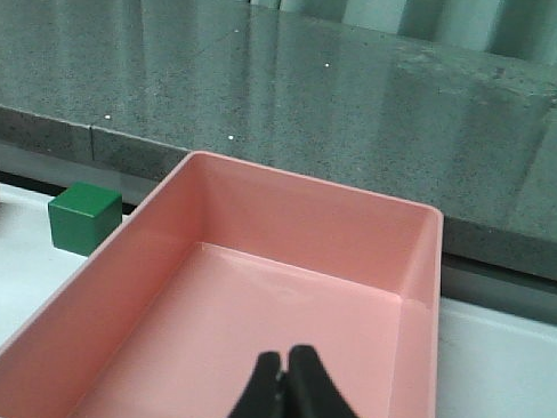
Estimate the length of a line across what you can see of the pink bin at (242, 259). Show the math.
Physical span ≈ 25.4 cm
Edge pixels: (15, 333), (436, 350)
Span in the image = √((436 - 15)² + (350 - 333)²) = 421 px
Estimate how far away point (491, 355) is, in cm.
50.7
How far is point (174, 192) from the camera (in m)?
0.489
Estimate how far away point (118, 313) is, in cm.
43.3
